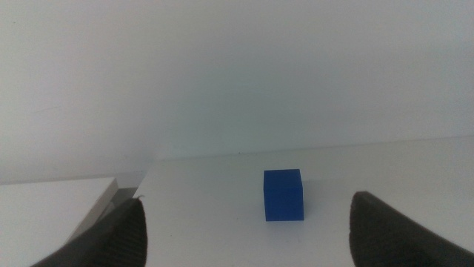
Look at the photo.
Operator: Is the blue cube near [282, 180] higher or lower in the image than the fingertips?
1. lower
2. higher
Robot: 2
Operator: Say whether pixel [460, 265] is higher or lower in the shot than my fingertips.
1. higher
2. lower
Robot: 2
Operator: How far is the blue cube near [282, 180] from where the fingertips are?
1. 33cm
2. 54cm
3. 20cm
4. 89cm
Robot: 1
